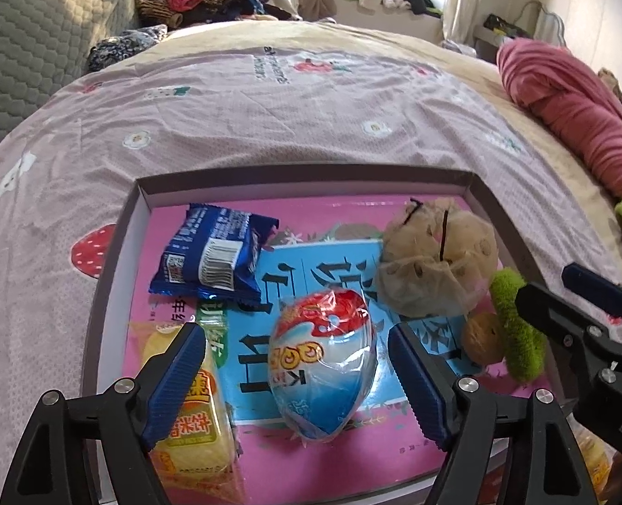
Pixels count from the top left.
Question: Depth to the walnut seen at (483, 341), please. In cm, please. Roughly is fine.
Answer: Maybe 14 cm.

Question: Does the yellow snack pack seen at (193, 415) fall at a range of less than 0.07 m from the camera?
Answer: no

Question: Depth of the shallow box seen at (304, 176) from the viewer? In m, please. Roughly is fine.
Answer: I'd estimate 0.22 m.

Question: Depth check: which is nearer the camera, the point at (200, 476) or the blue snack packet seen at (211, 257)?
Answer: The point at (200, 476) is closer.

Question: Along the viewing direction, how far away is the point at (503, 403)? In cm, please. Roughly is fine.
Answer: 6 cm, roughly.

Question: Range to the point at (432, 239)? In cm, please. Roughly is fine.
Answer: Maybe 16 cm.

